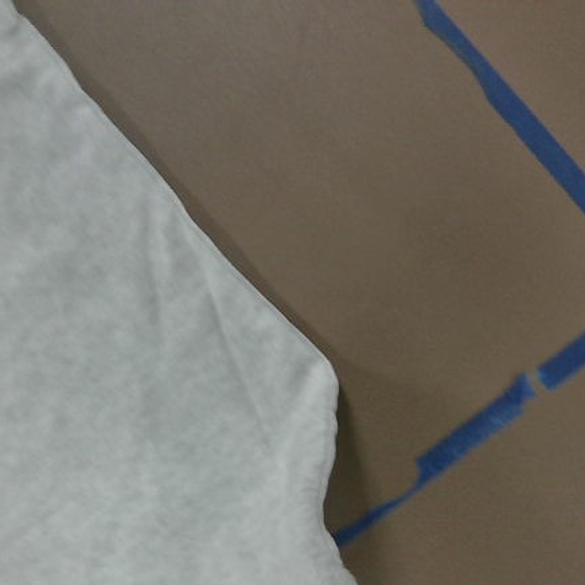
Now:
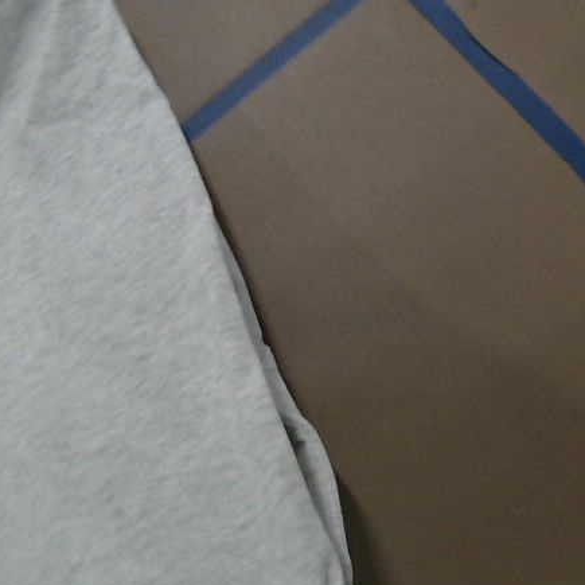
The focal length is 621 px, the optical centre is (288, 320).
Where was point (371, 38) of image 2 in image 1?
out of view
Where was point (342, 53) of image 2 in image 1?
out of view
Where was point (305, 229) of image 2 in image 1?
out of view
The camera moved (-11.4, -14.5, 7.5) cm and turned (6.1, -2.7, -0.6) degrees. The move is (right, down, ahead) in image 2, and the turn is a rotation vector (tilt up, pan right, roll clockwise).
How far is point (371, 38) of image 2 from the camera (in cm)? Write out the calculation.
In image 1: out of view, so can't triangulate
Depth by eye ≈ 25.3 cm
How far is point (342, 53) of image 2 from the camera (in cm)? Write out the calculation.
In image 1: out of view, so can't triangulate
Depth by eye ≈ 25.5 cm
